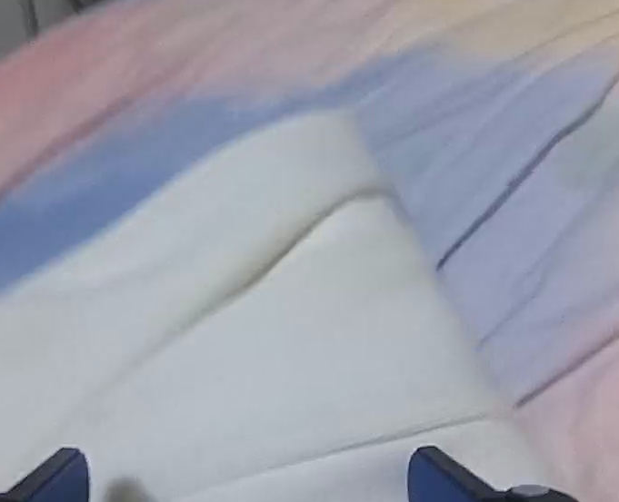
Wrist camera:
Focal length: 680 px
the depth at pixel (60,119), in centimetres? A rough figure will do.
In this image, the depth of pixel (60,119) is roughly 55 centimetres.
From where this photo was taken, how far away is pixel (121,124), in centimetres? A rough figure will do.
From where the picture was taken, pixel (121,124) is about 49 centimetres away.
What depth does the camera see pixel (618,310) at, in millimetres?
Relative to the camera, pixel (618,310) sits at a depth of 227 millimetres.
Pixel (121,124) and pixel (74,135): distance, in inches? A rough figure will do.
In the real scene, pixel (121,124) and pixel (74,135) are separated by 2 inches, point to point.
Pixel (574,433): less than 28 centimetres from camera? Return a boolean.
true
